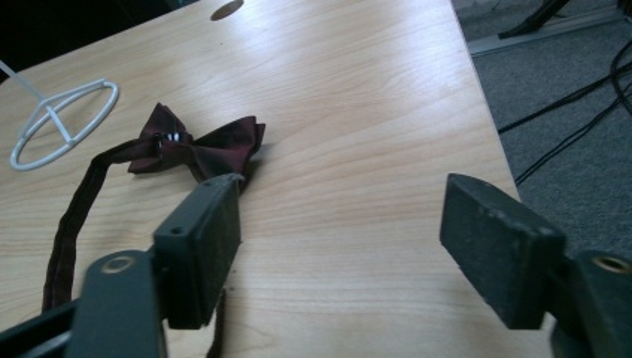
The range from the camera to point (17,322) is 19.6 cm.
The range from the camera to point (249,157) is 19.4 cm.
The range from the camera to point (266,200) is 18.4 cm.
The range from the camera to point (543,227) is 6.8 cm.
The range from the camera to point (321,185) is 17.7 cm.
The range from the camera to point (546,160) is 95.2 cm.
